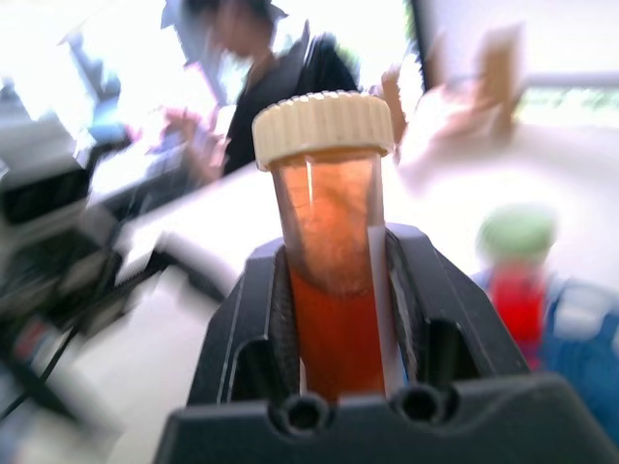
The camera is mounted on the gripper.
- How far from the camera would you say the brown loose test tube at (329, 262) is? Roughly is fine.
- 8 cm
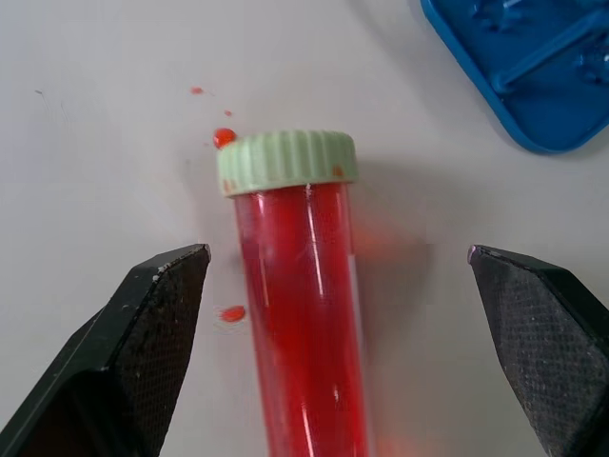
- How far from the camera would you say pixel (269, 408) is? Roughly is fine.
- 10 cm
